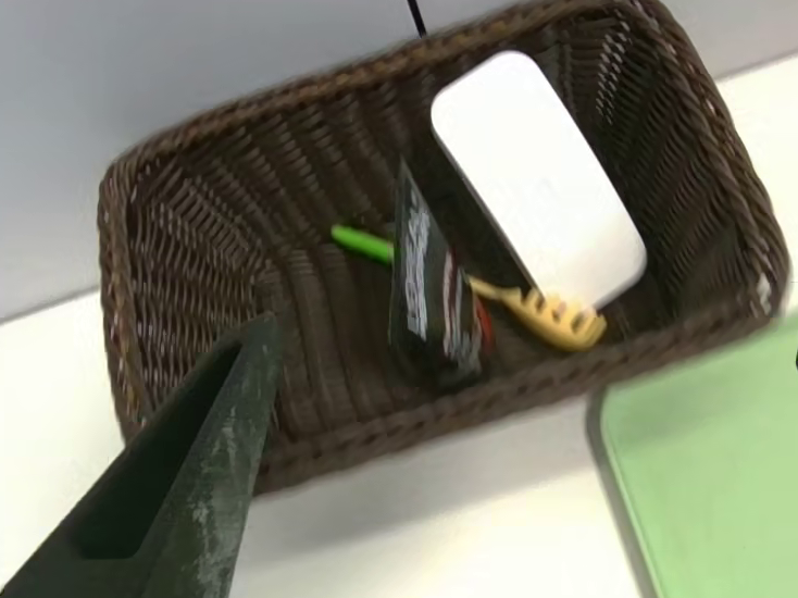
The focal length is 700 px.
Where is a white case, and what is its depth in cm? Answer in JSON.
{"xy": [508, 134], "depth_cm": 35.1}
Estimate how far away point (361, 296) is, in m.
0.416
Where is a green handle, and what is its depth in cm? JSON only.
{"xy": [368, 245], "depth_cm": 41.8}
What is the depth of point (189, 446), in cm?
9.0
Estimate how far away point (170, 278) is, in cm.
36.0
